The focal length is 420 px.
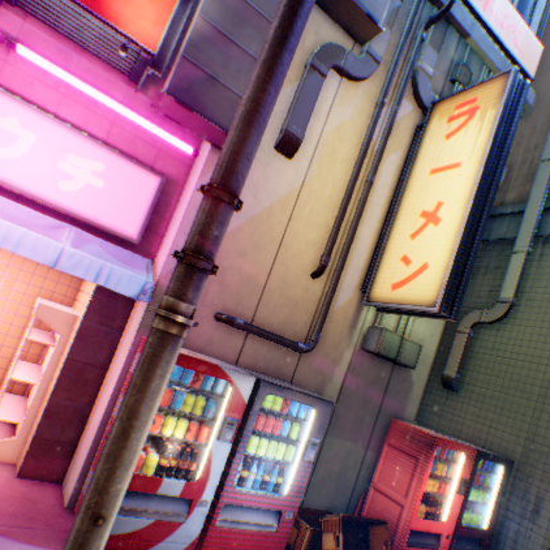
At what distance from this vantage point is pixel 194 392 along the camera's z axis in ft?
15.1

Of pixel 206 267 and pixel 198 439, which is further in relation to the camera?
pixel 198 439

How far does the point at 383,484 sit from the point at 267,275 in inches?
152

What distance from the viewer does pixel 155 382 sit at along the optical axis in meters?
2.34

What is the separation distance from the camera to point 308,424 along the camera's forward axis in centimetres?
498

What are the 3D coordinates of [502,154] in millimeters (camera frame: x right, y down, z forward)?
(2964, -1543, 5521)

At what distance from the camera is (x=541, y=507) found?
21.1ft

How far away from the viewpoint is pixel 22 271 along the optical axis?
6.50 meters

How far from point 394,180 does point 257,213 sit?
254cm

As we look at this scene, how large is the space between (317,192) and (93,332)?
3.56 meters

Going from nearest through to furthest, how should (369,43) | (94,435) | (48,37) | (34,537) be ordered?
(34,537), (94,435), (48,37), (369,43)

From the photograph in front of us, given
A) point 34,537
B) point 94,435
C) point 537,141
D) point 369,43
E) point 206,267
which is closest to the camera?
point 206,267

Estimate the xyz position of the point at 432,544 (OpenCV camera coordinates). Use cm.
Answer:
(243, 417, 603)

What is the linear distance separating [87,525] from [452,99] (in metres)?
6.83

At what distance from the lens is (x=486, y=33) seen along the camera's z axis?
749cm

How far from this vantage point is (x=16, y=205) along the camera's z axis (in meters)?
4.66

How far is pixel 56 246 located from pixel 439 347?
8.07m

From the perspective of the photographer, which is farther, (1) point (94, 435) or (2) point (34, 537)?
(1) point (94, 435)

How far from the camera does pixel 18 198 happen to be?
4814 millimetres

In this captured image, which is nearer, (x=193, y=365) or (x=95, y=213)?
(x=193, y=365)

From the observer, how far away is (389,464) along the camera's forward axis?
642 cm

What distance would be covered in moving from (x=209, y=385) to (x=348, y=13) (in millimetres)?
5224

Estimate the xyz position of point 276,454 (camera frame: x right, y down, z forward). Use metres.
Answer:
(0.03, 2.18, 4.86)
